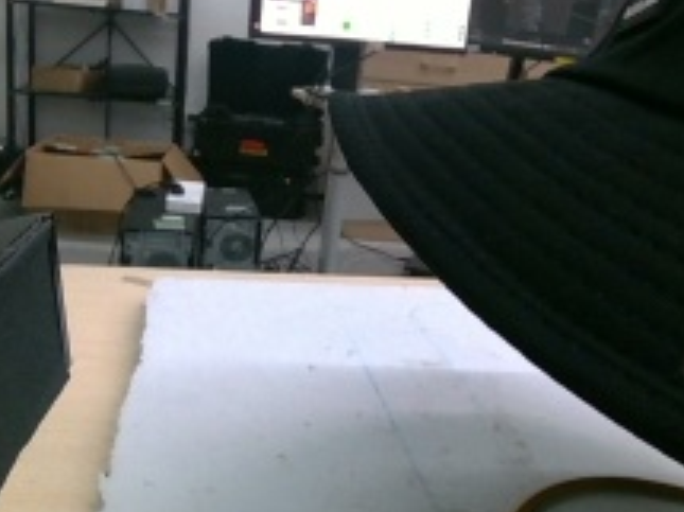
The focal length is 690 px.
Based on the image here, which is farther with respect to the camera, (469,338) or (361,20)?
(361,20)

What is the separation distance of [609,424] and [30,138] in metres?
3.186

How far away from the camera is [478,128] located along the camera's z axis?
6.75 inches

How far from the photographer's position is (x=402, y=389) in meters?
0.398

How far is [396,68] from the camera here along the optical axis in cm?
267.3

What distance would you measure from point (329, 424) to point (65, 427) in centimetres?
13.0

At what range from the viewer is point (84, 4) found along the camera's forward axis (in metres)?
2.755

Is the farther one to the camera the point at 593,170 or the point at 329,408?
the point at 329,408

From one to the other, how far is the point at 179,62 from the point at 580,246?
10.231ft

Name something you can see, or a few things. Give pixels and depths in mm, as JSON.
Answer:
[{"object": "shelf rack", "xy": [106, 14], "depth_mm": 3009}, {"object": "white sheet", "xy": [332, 434], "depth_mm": 348}, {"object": "table", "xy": [68, 449], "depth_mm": 320}]

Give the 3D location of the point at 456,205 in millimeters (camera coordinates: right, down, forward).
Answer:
(25, -11, 151)

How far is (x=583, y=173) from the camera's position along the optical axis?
0.153m

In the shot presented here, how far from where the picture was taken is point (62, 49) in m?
3.094

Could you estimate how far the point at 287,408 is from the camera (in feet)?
1.194

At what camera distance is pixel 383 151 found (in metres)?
0.170

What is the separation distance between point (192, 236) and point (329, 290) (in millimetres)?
1143

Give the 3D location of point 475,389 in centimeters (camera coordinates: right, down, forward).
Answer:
(7.6, 7.6, 40.8)

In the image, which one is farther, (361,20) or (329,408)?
(361,20)
